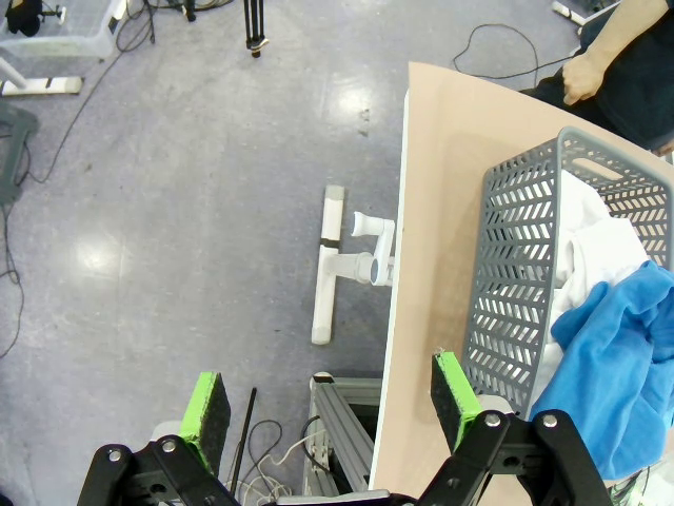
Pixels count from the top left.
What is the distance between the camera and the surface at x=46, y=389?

104.0 centimetres.

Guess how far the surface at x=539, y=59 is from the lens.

145.1 centimetres.

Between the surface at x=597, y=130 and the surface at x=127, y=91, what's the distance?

133.8 centimetres.

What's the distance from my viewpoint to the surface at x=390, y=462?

37.3 centimetres.

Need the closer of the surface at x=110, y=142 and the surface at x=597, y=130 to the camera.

The surface at x=597, y=130.

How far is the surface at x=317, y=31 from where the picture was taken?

122.8 centimetres.

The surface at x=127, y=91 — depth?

109.3 centimetres.

